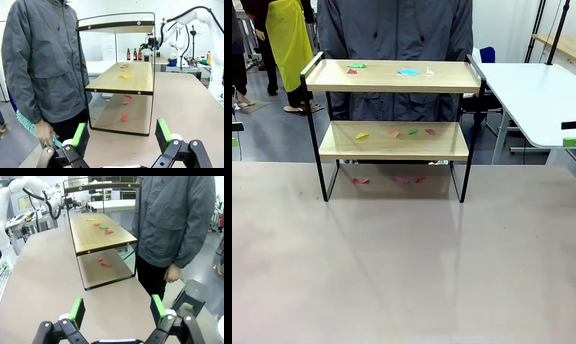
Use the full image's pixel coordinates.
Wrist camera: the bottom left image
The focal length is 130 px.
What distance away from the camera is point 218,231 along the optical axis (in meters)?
2.991

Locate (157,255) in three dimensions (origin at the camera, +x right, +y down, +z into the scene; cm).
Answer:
(23.1, -3.6, 60.5)

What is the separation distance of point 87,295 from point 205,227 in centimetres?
52.7

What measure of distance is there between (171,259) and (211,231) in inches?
155.40

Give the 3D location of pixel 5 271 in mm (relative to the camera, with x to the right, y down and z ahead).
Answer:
(-847, 70, 739)

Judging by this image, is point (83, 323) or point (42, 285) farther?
point (42, 285)

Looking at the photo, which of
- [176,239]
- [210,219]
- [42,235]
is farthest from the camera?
[42,235]

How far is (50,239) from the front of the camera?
841 mm

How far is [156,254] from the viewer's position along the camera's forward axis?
1.985 feet

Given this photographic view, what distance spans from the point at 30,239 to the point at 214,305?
2100 millimetres

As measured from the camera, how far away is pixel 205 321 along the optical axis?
39.52 inches

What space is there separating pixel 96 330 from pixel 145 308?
16.9cm

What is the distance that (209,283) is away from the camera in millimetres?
1429

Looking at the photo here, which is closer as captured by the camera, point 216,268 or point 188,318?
point 188,318

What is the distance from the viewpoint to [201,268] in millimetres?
1724

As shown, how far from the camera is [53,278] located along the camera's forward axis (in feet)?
1.665

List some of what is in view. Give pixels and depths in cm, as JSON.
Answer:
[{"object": "stool", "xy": [194, 293], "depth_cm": 90.3}, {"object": "shelf", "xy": [102, 235], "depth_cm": 44.2}]

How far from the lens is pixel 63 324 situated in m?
0.089
